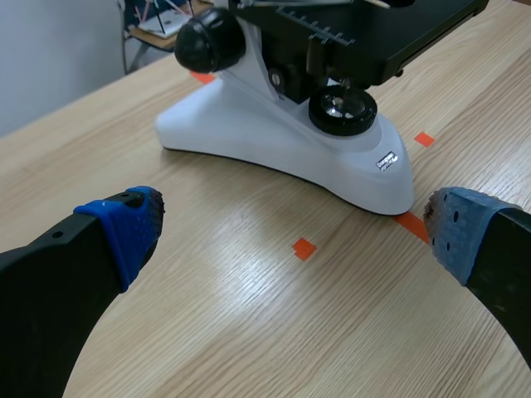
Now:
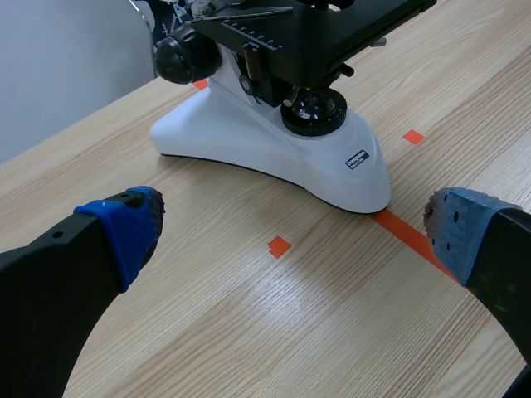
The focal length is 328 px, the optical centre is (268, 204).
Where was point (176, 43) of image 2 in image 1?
[201, 28]
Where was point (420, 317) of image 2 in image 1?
[452, 318]
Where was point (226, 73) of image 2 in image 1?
[246, 64]
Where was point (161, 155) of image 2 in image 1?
[164, 149]
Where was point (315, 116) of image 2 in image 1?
[348, 115]
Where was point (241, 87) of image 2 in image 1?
[269, 81]
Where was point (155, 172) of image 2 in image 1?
[159, 168]
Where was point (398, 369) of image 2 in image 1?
[438, 371]
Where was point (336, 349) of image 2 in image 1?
[375, 354]
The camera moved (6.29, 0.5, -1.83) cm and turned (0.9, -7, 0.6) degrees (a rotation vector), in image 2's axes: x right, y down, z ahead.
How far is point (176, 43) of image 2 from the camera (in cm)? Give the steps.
Match in image 1: (201, 28)
Lens distortion: small
Without the rotation = (201, 28) rotated by (-0.9, 7, -0.6) degrees = (241, 38)
Disparity in x = 241 − 176 = 65 px
Pixels from centre = 241 − 268 = -27 px
Depth = (focal length × move right − pixels from centre × move ahead) / disparity = (328 × 6.29 − (-27) × (-1.83)) / 65 = (2063.12 − 49.41) / 65 = 2013.71 / 65 = 31.0 cm
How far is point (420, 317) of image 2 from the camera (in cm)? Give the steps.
Match in image 1: (452, 318)
Lens distortion: small
Without the rotation = (452, 318) rotated by (-0.9, 7, -0.6) degrees = (512, 331)
Disparity in x = 512 − 420 = 92 px
Pixels from centre = 512 − 268 = 244 px
Depth = (focal length × move right − pixels from centre × move ahead) / disparity = (328 × 6.29 − 244 × (-1.83)) / 92 = (2063.12 − (-446.52)) / 92 = 2509.64 / 92 = 27.3 cm
